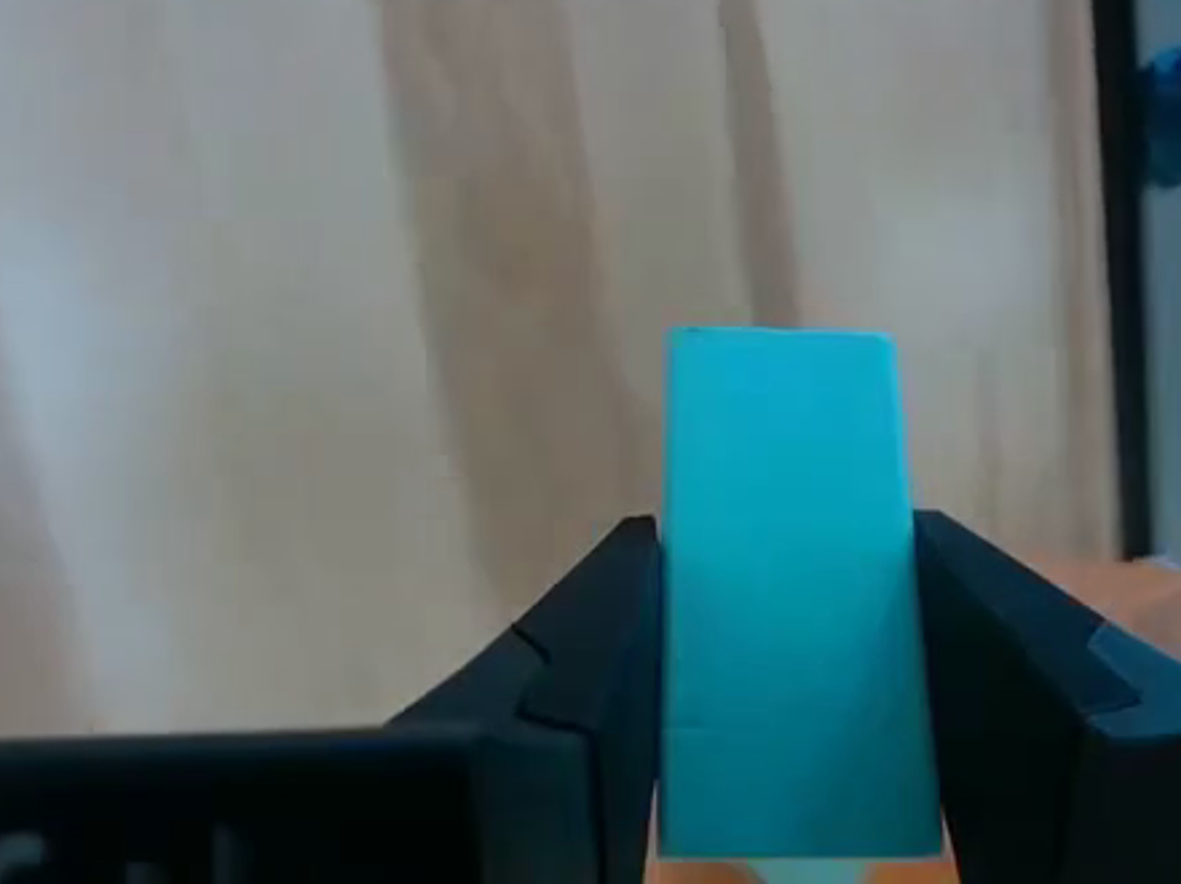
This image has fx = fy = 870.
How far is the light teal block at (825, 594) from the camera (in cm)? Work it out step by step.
Real size ≈ 2.6 cm
Endpoints: (668, 594), (914, 594)
Apparent size = 914 − 668 = 246 px
Distance = focal length × real size / apparent size = 870 × 2.6 / 246 = 9.2 cm
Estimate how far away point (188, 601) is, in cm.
20.1
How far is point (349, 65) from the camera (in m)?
0.204
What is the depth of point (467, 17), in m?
0.213
